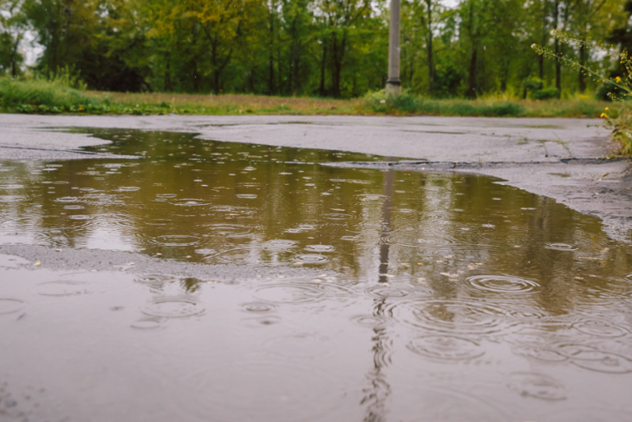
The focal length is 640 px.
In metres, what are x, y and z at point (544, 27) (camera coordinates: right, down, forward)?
(14.39, -11.57, 40.24)

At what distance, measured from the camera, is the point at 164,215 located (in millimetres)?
4013

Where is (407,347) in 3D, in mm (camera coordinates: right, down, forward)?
(282, 419, 1965)

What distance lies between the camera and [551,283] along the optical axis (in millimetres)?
2696

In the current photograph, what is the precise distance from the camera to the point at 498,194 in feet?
17.0

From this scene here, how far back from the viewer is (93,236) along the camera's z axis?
11.1 ft

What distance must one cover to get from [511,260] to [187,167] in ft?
13.8

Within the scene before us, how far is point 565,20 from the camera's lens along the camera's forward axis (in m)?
38.7

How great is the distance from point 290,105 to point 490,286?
18900 millimetres

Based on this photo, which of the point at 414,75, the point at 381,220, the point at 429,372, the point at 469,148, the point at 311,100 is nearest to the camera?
the point at 429,372

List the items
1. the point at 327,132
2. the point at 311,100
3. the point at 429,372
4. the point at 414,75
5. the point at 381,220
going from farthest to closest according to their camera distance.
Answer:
the point at 414,75 > the point at 311,100 > the point at 327,132 > the point at 381,220 > the point at 429,372

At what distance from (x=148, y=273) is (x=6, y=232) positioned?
1215 millimetres

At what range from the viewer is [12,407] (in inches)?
61.4

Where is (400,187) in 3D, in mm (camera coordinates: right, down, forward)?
(724, -196, 5454)

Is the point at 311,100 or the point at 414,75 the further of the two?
the point at 414,75

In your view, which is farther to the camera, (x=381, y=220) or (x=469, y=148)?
(x=469, y=148)

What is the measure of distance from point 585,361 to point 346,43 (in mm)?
52689

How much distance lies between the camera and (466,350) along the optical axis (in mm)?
1960

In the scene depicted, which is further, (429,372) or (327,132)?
(327,132)

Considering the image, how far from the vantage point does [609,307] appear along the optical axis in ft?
7.86

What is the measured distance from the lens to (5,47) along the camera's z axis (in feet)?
185

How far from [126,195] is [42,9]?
176 feet

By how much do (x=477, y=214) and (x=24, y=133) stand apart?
7559 millimetres
